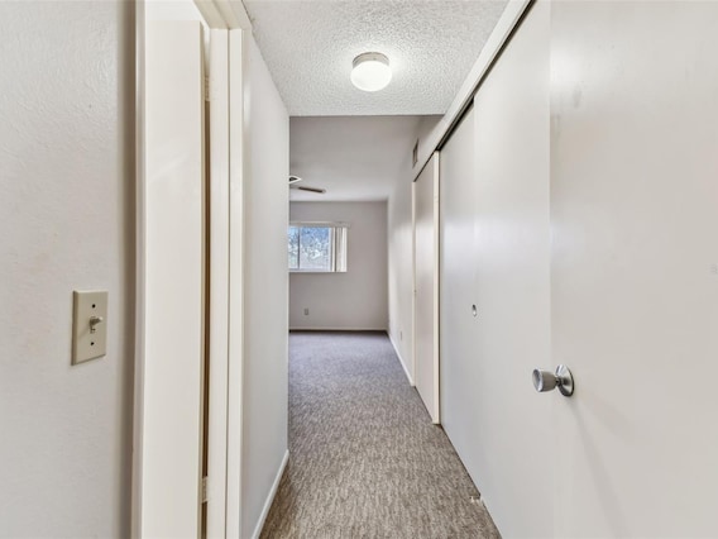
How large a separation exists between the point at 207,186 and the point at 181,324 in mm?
507

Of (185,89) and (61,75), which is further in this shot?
(185,89)

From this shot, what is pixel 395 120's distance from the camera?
113 inches

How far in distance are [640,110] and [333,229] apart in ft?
19.2

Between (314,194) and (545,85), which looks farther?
(314,194)

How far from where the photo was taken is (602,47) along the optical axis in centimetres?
66

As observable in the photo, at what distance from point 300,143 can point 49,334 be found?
3.21 metres

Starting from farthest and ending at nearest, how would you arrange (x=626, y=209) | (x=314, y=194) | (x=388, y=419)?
1. (x=314, y=194)
2. (x=388, y=419)
3. (x=626, y=209)

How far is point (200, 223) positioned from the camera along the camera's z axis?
123 centimetres

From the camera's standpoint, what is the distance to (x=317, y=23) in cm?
137

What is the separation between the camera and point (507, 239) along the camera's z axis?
1.37 meters

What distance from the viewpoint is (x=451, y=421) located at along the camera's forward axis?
2.24m

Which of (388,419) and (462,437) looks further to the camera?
(388,419)

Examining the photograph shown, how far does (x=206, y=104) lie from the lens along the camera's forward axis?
1.26 meters

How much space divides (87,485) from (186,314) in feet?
2.29

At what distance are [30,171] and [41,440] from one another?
38cm

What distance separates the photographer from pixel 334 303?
640 cm

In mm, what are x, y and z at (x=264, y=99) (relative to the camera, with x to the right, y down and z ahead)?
(-432, -776, 1583)

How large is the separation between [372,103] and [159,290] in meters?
1.55

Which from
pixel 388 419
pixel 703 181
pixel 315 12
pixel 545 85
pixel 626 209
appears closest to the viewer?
pixel 703 181

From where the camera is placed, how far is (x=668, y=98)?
1.71 feet

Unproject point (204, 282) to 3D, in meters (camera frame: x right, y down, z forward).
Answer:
(-0.56, 0.05, 1.25)

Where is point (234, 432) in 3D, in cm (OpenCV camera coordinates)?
(-45, 59, 125)
